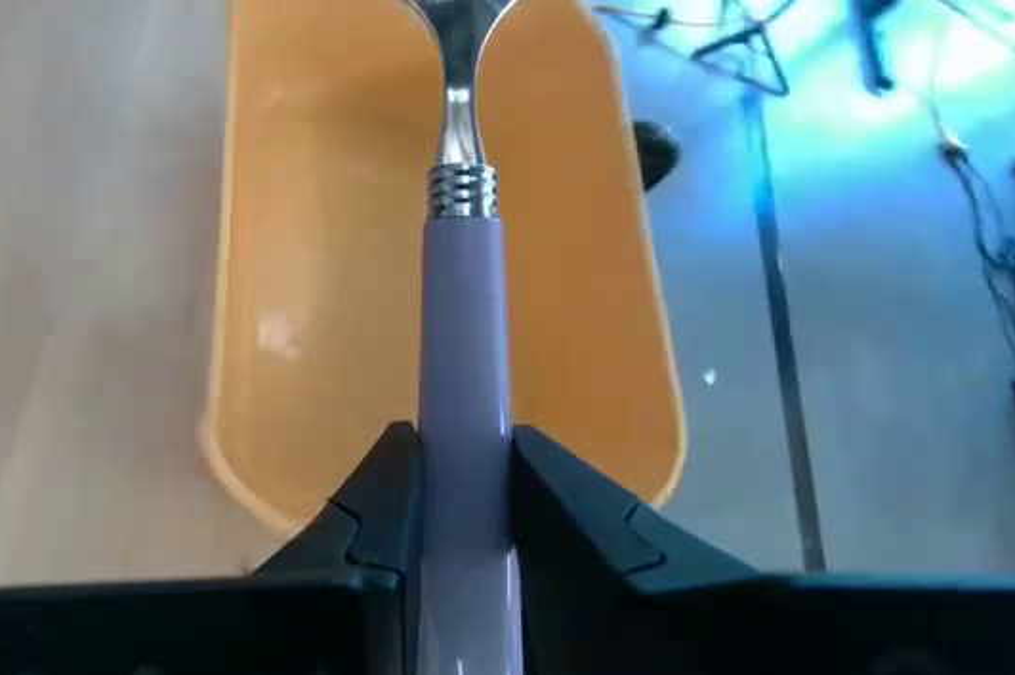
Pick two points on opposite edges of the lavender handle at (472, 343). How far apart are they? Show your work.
Actual span ~ 1.4 cm
Endpoints: (422, 343), (508, 343)
Span in the image = 508 - 422 = 86 px
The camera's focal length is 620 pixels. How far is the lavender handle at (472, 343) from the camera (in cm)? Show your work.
Depth = focal length * actual span / span in the image = 620 * 1.4 / 86 = 10.1 cm
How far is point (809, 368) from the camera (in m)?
1.687
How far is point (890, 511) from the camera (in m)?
1.635
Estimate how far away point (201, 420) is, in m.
0.214
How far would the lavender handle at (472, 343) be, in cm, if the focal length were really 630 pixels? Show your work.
Depth = focal length * actual span / span in the image = 630 * 1.4 / 86 = 10.3 cm
